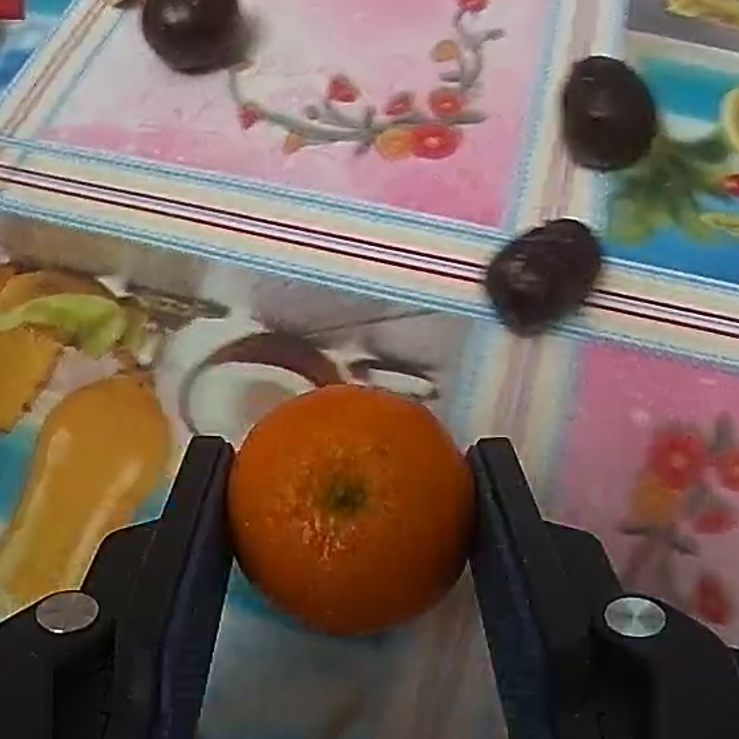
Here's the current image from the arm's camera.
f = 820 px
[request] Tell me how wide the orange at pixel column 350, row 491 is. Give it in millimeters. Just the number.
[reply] 32
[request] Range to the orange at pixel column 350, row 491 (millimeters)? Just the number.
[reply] 97
